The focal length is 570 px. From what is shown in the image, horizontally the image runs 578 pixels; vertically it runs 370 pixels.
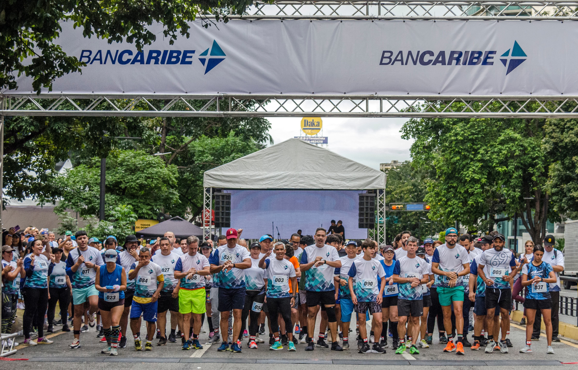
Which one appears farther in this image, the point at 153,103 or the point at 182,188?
the point at 182,188

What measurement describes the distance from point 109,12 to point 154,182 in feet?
65.2

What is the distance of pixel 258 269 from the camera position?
9.96 meters

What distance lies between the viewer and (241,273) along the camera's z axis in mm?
9625

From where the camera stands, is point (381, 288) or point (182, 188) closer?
point (381, 288)

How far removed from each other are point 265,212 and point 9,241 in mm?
10755

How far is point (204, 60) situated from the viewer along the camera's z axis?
10.0 m

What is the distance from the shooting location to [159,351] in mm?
9523

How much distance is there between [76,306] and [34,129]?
5766 millimetres

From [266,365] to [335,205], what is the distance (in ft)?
41.4

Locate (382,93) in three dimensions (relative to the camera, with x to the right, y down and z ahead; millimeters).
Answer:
(1637, -1615, 10062)

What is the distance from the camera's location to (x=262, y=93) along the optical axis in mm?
9992

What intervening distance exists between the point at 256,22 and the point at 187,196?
3352cm

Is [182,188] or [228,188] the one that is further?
[182,188]

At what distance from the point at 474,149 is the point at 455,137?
1229 millimetres

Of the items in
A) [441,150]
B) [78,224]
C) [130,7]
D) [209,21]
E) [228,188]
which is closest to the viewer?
[130,7]

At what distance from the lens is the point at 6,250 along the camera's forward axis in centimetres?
985

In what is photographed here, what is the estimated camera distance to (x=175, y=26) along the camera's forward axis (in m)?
8.93

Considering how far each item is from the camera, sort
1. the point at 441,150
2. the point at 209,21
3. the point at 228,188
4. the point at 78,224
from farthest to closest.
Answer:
the point at 441,150 → the point at 78,224 → the point at 228,188 → the point at 209,21

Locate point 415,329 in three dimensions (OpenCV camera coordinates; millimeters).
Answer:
(2153, 2452, 9734)

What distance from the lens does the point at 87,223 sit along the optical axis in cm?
2731

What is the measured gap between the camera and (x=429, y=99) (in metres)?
10.2

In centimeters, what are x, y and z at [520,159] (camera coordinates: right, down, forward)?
(1258, -139, 3116)
